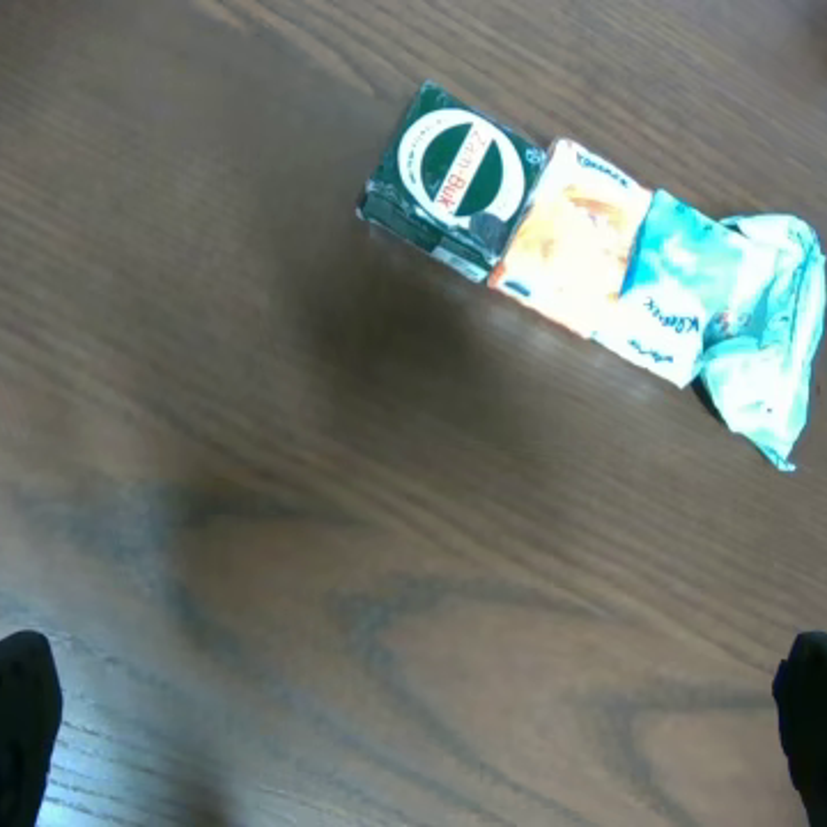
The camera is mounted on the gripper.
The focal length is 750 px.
### After a horizontal mirror of the image, is the teal tissue packet at x=715, y=320 found to the left or right of the green pack?
a) right
b) left
b) left

### Which way, right or left in the camera's view, would the green pack move if kicked on the side turned toward the teal tissue packet at x=715, y=320?
a) right
b) left
b) left

